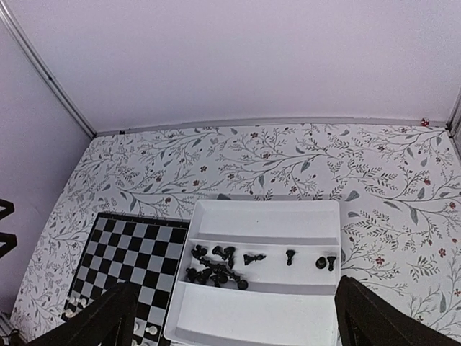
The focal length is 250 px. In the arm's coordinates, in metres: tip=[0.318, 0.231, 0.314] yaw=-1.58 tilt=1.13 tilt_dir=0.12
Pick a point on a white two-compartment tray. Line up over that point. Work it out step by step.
White two-compartment tray: pixel (285, 308)
Where the gripper would land: (285, 323)
Gap right in the image ≈ 0.001 m
Gap up in the image ≈ 0.025 m
Image right, in the arm's axes = (cos(yaw), sin(yaw)) = (cos(-1.58), sin(-1.58)) = (-0.009, -1.000)
Image up, in the arm's axes = (-sin(yaw), cos(yaw)) = (1.000, -0.009)
Move = gap right × image right + gap up × image up = 0.001 × (-0.009, -1.000) + 0.025 × (1.000, -0.009) = (0.025, -0.001) m
New position = tip + move = (0.318, 0.231) + (0.025, -0.001) = (0.343, 0.230) m
Distance to move = √(0.025² + (-0.001)²) = 0.025 m
Lined up before moving (within 0.02 m)? 0.025 ≥ 0.02, so no
